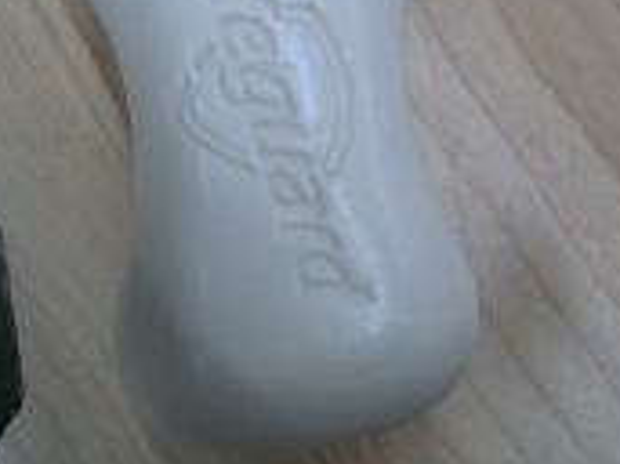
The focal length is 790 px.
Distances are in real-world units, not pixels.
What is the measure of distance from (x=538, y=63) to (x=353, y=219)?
5.4 cm

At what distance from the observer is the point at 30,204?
0.420 ft

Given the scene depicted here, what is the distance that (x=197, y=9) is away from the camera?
3.91 inches

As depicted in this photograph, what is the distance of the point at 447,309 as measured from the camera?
4.22 inches

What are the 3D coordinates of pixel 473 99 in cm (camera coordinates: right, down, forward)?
(2.8, -2.3, 13.2)

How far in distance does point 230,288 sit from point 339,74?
31 mm

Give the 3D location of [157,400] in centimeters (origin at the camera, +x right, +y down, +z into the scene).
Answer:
(-2.0, 2.3, 10.7)

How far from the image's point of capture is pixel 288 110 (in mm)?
100

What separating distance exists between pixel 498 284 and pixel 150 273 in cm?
6.0

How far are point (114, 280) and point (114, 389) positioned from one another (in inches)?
0.68

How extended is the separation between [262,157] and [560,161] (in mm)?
59

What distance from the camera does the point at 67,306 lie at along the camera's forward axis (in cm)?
12.8

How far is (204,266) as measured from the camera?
100 mm

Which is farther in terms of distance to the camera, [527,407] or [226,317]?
[527,407]

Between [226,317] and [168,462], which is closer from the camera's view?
[226,317]

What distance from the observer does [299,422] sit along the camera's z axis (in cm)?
10.5

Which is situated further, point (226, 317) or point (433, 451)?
point (433, 451)

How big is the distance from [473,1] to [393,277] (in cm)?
5.7

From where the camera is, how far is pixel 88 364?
0.13 meters

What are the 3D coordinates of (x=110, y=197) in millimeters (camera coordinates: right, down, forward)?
(-32, -6, 129)

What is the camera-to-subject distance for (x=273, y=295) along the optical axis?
0.10m
